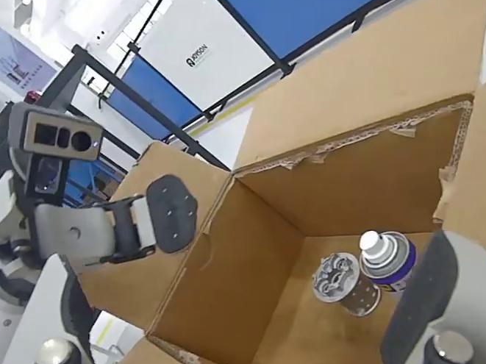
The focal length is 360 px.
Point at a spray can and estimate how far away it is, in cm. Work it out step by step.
Pixel: (390, 255)
Edges: (374, 283), (395, 232)
Span in pixels = √((395 − 374)² + (283 − 232)²) = 55 px
True span ≈ 4.4 cm
Depth = focal length × true span / span in pixels = 360 × 4.4 / 55 = 28.8 cm
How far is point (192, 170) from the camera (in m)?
0.468
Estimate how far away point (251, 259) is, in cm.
48.6
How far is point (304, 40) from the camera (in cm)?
282.6
